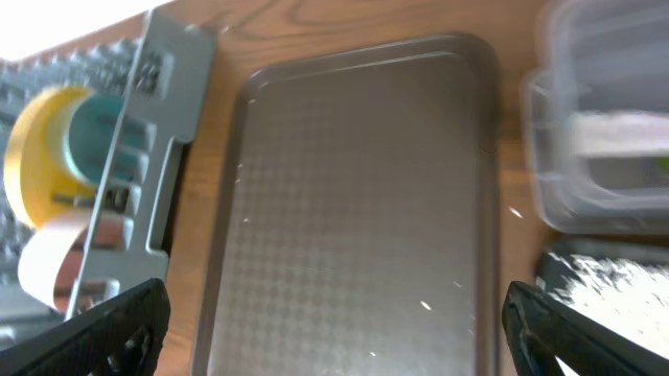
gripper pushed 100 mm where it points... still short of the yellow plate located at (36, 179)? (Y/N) Y.
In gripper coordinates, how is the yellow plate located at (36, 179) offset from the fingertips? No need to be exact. Left 32 cm, down 7 cm, forward 26 cm.
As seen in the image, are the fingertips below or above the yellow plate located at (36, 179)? Below.
